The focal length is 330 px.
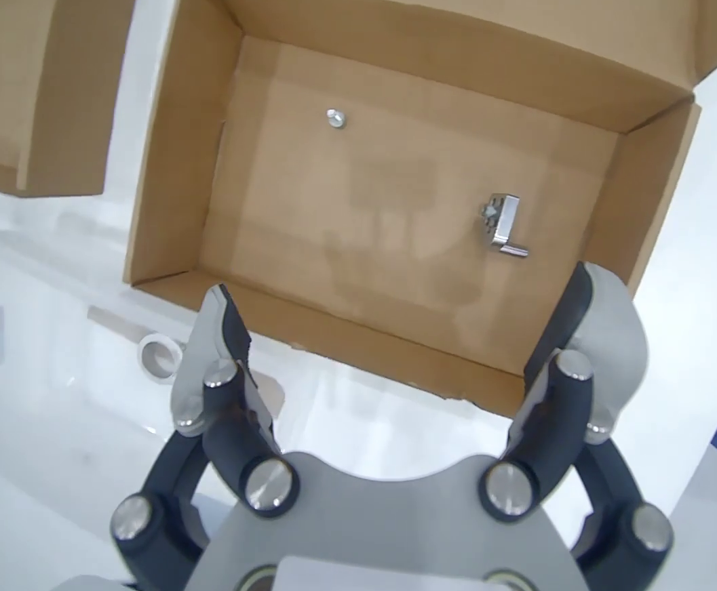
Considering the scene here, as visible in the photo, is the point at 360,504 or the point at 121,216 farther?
the point at 121,216

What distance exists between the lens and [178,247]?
0.264 meters

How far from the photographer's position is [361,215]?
0.254 meters

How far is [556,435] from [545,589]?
0.028 meters

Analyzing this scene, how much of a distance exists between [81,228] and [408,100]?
32.8 cm

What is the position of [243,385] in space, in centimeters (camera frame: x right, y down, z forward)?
(-2.9, 2.4, 8.9)

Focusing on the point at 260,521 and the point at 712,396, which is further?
the point at 712,396

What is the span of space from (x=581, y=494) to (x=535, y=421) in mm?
297

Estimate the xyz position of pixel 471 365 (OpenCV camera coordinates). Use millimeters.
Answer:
(93, 55, 255)

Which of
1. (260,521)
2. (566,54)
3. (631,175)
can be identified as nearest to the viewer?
(260,521)

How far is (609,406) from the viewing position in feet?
0.250

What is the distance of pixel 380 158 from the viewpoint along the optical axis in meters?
0.242

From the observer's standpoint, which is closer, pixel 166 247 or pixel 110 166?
pixel 166 247

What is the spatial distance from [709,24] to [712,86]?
9.1 centimetres

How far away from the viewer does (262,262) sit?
27.7cm

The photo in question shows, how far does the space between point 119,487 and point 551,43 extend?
456 mm

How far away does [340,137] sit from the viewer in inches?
9.62

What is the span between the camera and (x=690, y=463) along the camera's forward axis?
9.79 inches

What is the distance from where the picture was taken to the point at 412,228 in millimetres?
249

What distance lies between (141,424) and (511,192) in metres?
0.416

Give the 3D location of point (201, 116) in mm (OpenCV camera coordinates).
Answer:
(-117, -135, 237)

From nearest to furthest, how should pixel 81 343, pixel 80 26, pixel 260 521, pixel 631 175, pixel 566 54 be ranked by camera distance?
pixel 260 521 < pixel 566 54 < pixel 631 175 < pixel 80 26 < pixel 81 343

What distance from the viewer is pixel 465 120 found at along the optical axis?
0.738ft
